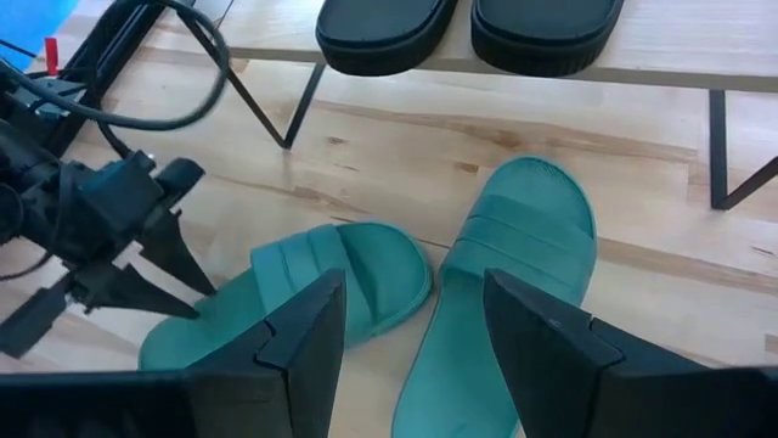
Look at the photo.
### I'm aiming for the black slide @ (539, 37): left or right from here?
Right.

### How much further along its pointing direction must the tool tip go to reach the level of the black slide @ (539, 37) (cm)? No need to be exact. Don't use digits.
Thirteen centimetres.

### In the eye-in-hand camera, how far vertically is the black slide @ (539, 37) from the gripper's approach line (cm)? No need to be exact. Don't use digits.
Up: seven centimetres.

